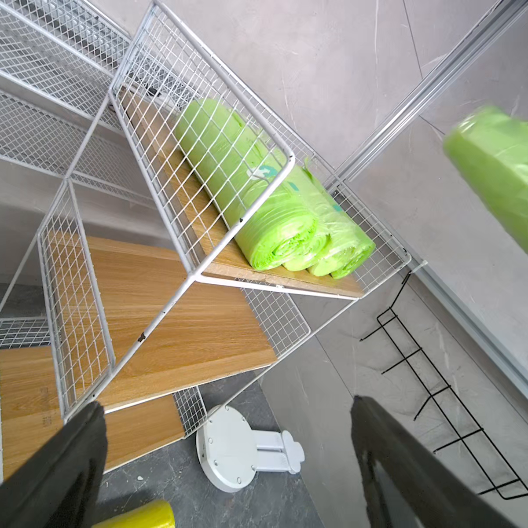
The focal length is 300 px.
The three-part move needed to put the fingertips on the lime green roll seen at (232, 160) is 0.00 m right, 0.05 m up and 0.14 m forward.
